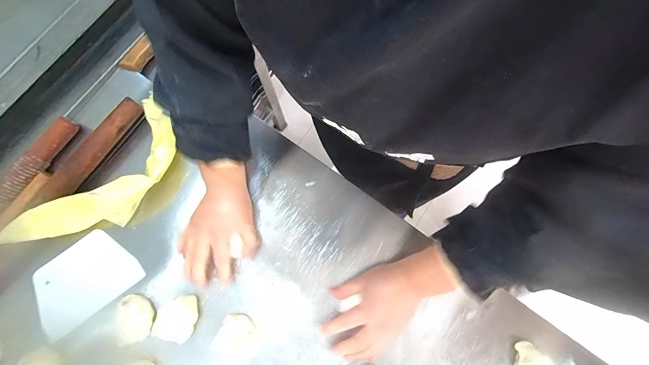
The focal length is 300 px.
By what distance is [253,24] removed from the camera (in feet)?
0.676

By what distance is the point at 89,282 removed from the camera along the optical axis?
1.560 ft

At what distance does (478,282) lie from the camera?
327 millimetres

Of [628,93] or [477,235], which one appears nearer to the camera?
[628,93]

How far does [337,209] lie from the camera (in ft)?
1.528

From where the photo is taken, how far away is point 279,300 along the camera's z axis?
0.443 meters

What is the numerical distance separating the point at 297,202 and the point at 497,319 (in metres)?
0.334

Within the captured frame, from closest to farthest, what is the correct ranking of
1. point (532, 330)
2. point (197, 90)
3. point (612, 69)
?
point (612, 69), point (197, 90), point (532, 330)

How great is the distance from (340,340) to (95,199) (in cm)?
38.4

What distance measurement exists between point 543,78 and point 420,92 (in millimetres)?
70

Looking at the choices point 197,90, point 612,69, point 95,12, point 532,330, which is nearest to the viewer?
point 612,69

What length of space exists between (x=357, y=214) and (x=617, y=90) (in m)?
0.351

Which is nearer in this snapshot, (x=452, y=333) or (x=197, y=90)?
(x=197, y=90)

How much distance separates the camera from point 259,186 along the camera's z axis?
47.4 centimetres

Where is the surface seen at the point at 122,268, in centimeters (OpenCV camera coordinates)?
(-32.7, 13.8, 49.0)

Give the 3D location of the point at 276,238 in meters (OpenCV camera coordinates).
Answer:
(-0.072, 0.084, 0.455)

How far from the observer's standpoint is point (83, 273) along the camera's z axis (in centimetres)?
47.2

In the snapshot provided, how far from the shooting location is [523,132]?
0.172 metres

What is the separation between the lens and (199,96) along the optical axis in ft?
1.055

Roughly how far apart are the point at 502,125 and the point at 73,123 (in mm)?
597

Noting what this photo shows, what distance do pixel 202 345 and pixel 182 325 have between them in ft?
0.134

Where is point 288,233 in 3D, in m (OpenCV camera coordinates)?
(-0.054, 0.077, 0.458)

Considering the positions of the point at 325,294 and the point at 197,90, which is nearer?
the point at 197,90
